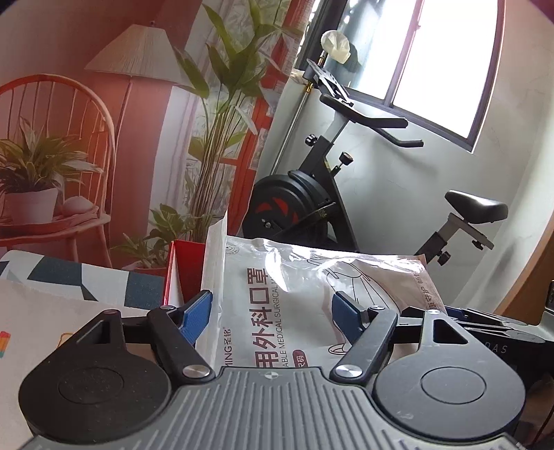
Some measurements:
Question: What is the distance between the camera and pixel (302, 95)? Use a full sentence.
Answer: The depth of pixel (302, 95) is 1.277 meters.

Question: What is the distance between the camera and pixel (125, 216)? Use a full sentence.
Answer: The depth of pixel (125, 216) is 0.620 meters.

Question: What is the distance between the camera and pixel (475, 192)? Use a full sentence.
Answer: The depth of pixel (475, 192) is 0.841 meters.

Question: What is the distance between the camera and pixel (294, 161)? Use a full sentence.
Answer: The depth of pixel (294, 161) is 1.373 meters.

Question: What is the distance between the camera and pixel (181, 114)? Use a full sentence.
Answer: The depth of pixel (181, 114) is 0.579 meters.

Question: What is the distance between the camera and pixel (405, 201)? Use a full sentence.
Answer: The depth of pixel (405, 201) is 1.061 meters.

